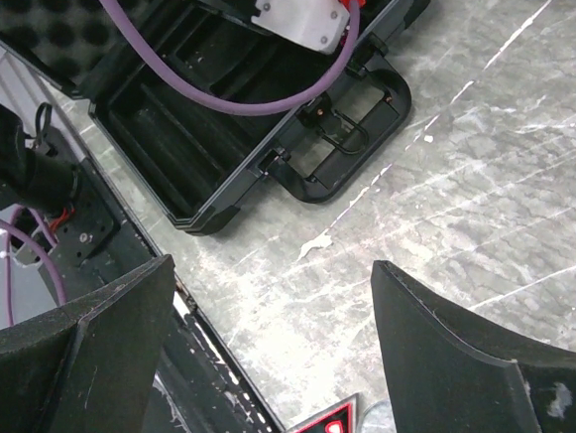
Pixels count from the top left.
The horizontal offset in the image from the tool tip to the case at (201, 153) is three inches left.
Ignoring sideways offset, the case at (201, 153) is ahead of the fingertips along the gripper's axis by ten inches.
